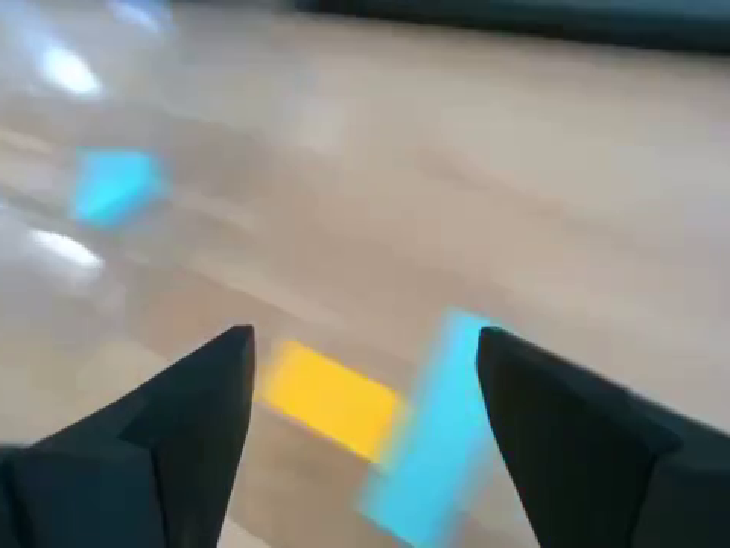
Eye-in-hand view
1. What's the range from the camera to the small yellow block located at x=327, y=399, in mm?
221 mm.
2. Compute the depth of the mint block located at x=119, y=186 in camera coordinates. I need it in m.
0.307 m.
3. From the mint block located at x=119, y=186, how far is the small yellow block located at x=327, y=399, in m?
0.204 m.
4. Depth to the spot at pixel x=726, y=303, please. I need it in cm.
21.2 cm.
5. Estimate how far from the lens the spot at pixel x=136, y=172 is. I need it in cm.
31.0 cm.
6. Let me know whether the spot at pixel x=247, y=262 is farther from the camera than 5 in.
Yes.
